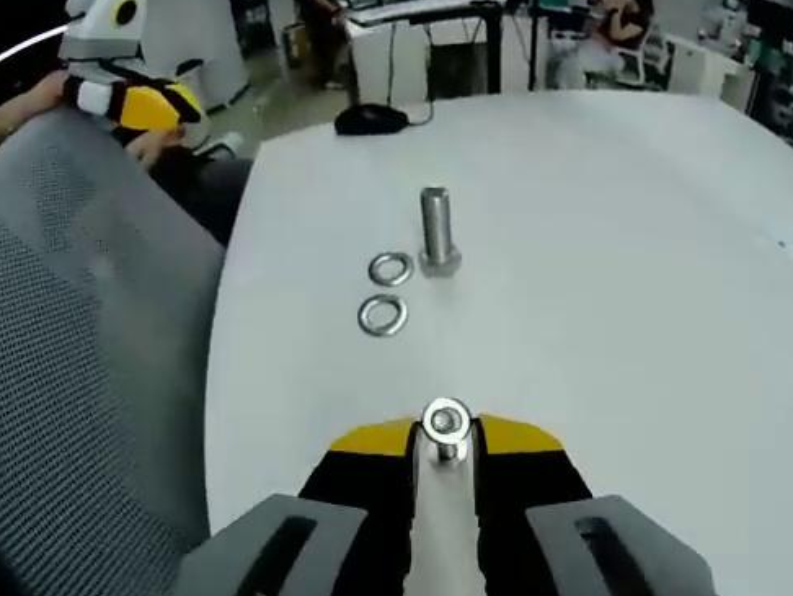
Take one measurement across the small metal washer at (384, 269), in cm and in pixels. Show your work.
True span ≈ 3.5 cm
Edges: (367, 269), (412, 269)
Span in pixels = 412 - 367 = 45 px
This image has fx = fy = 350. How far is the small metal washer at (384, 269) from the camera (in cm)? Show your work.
Depth = focal length * true span / span in pixels = 350 * 3.5 / 45 = 27.2 cm
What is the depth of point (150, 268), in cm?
21.4
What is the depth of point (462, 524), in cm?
13.9
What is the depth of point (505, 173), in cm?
36.4
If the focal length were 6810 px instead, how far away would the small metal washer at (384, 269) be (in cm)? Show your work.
Depth = focal length * true span / span in pixels = 6810 * 3.5 / 45 = 529.7 cm
